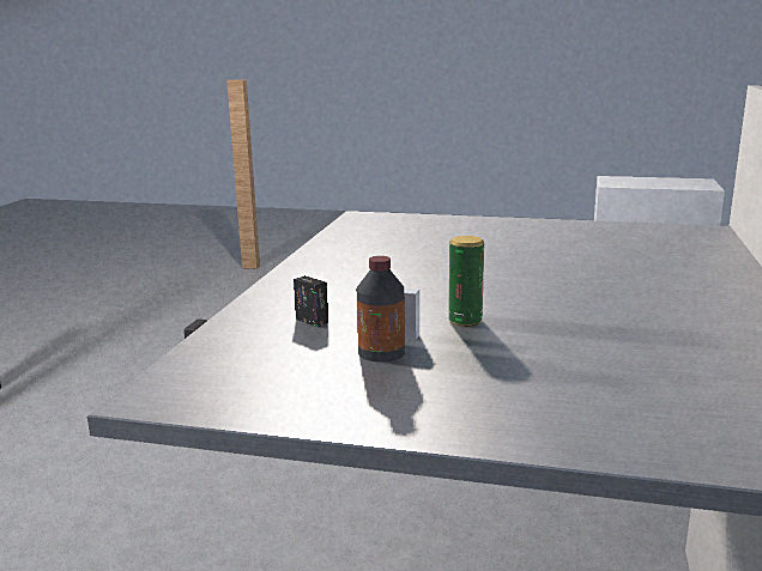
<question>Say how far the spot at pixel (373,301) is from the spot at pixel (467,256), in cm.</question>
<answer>18.8cm</answer>
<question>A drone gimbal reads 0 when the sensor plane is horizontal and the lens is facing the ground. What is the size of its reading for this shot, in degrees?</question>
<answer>71°</answer>
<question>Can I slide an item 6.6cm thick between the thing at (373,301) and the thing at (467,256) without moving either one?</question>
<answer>yes</answer>
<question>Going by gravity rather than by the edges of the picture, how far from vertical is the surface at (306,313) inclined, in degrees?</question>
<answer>0°</answer>
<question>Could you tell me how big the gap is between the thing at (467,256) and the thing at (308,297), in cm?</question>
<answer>18.9cm</answer>
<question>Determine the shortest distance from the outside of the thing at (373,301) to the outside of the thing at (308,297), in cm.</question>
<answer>10.8cm</answer>
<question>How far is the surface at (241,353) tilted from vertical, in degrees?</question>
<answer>90°</answer>
